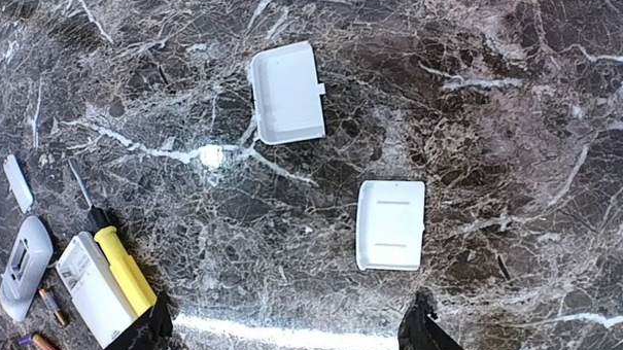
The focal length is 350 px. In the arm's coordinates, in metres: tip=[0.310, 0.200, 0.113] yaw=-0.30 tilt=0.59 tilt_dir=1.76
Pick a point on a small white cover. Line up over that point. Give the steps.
Small white cover: at (390, 205)
Going straight down, the gripper lands at: (340, 252)
Error right in the picture: about 0.028 m
Error up in the picture: about 0.028 m
Picture right, in the arm's axes = (cos(yaw), sin(yaw)) = (cos(-0.30), sin(-0.30)) = (0.955, -0.296)
Picture up, in the arm's axes = (-sin(yaw), cos(yaw)) = (0.296, 0.955)
Move = error right * picture right + error up * picture up = 0.028 * (0.955, -0.296) + 0.028 * (0.296, 0.955) = (0.035, 0.018) m
Target = tip + move = (0.310, 0.200) + (0.035, 0.018) = (0.345, 0.218) m
Length of the move = sqrt(0.035^2 + 0.018^2) = 0.039 m
Lined up before the move (within 0.02 m)? 0.039 >= 0.02, so no
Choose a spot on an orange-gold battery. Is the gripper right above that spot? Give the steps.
Orange-gold battery: at (49, 349)
Going straight down, the gripper lands at: (340, 252)
Error right in the picture: about -0.285 m
Error up in the picture: about -0.141 m
Picture right, in the arm's axes = (cos(yaw), sin(yaw)) = (cos(-0.30), sin(-0.30)) = (0.955, -0.296)
Picture up, in the arm's axes = (-sin(yaw), cos(yaw)) = (0.296, 0.955)
Move = error right * picture right + error up * picture up = -0.285 * (0.955, -0.296) + (-0.141) * (0.296, 0.955) = (-0.314, -0.050) m
Target = tip + move = (0.310, 0.200) + (-0.314, -0.050) = (-0.004, 0.150) m
Length of the move = sqrt((-0.314)^2 + (-0.050)^2) = 0.318 m
Lined up (within 0.02 m)? 0.318 >= 0.02, so no
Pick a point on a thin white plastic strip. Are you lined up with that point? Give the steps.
Thin white plastic strip: at (20, 188)
Going straight down, the gripper lands at: (340, 252)
Error right in the picture: about -0.313 m
Error up in the picture: about 0.026 m
Picture right, in the arm's axes = (cos(yaw), sin(yaw)) = (cos(-0.30), sin(-0.30)) = (0.955, -0.296)
Picture up, in the arm's axes = (-sin(yaw), cos(yaw)) = (0.296, 0.955)
Move = error right * picture right + error up * picture up = -0.313 * (0.955, -0.296) + 0.026 * (0.296, 0.955) = (-0.291, 0.117) m
Target = tip + move = (0.310, 0.200) + (-0.291, 0.117) = (0.019, 0.317) m
Length of the move = sqrt((-0.291)^2 + 0.117^2) = 0.314 m
Lined up (within 0.02 m)? 0.314 >= 0.02, so no
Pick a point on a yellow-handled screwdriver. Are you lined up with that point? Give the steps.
Yellow-handled screwdriver: at (127, 274)
Going straight down, the gripper lands at: (340, 252)
Error right in the picture: about -0.145 m
Error up in the picture: about -0.027 m
Picture right, in the arm's axes = (cos(yaw), sin(yaw)) = (cos(-0.30), sin(-0.30)) = (0.955, -0.296)
Picture up, in the arm's axes = (-sin(yaw), cos(yaw)) = (0.296, 0.955)
Move = error right * picture right + error up * picture up = -0.145 * (0.955, -0.296) + (-0.027) * (0.296, 0.955) = (-0.146, 0.017) m
Target = tip + move = (0.310, 0.200) + (-0.146, 0.017) = (0.164, 0.217) m
Length of the move = sqrt((-0.146)^2 + 0.017^2) = 0.147 m
Lined up (within 0.02 m)? 0.147 >= 0.02, so no
